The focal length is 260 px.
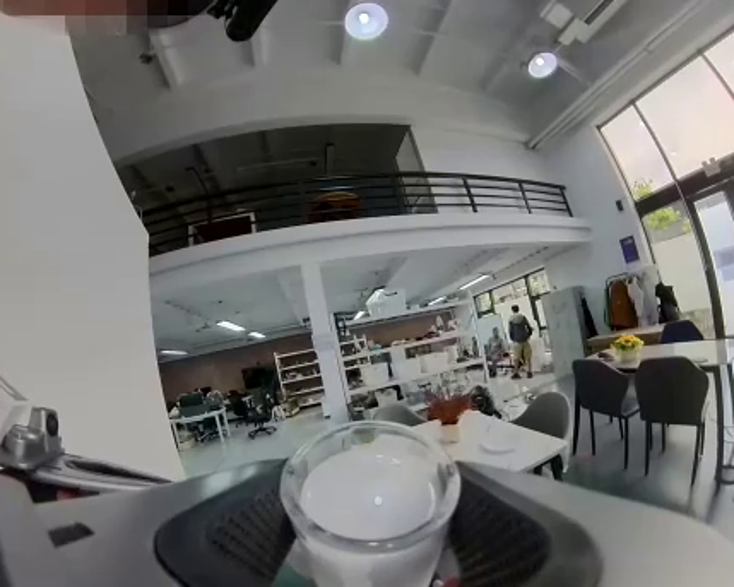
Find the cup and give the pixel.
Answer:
(372, 533)

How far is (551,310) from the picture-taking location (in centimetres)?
498.2

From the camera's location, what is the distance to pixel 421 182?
165.37 inches

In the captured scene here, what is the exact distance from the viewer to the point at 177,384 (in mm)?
6904

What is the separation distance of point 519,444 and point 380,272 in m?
4.44

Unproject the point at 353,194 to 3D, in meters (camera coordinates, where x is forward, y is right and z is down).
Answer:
(3.832, -0.201, -1.481)

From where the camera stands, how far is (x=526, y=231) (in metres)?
3.96

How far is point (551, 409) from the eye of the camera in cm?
104.9

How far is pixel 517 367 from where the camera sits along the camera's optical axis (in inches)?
226.79

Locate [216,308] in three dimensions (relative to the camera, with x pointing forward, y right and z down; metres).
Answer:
(4.746, -2.990, 0.229)

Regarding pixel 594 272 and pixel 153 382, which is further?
pixel 594 272

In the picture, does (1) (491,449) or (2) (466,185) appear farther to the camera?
(2) (466,185)

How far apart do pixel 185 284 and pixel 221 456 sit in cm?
352.6

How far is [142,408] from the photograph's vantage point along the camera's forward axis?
82.7 cm

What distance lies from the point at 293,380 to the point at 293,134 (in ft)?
21.32

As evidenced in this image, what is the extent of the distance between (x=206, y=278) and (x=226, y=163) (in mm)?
3919

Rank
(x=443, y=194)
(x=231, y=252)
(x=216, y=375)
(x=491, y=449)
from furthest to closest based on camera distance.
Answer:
(x=216, y=375) → (x=443, y=194) → (x=231, y=252) → (x=491, y=449)

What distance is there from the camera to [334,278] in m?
4.69
